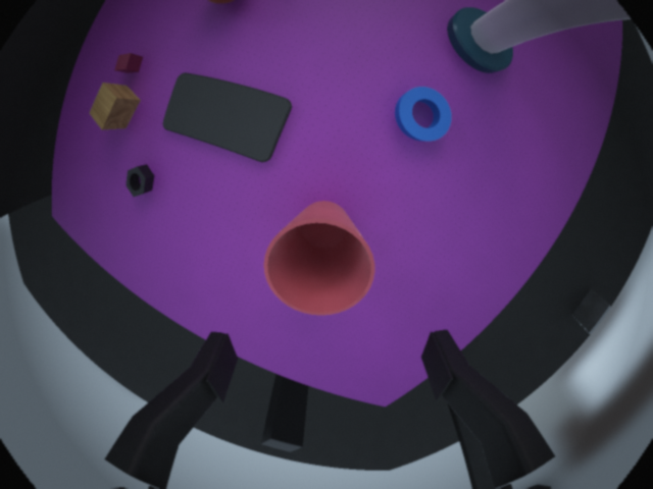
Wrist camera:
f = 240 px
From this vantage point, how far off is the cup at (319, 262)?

Around 25.5 cm.

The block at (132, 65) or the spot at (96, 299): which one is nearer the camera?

The nearer one is the block at (132, 65).

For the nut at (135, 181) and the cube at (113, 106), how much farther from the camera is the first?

The nut at (135, 181) sits 7.6 cm further back.

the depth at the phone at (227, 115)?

The camera is 21.6 cm from the phone at (227, 115).

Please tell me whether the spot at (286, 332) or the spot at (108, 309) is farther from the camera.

That's the spot at (108, 309).

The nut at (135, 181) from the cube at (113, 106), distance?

It comes to 11.2 cm.

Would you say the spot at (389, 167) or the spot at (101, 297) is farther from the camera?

Farther: the spot at (101, 297)

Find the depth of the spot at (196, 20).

I'd estimate 16.6 cm.

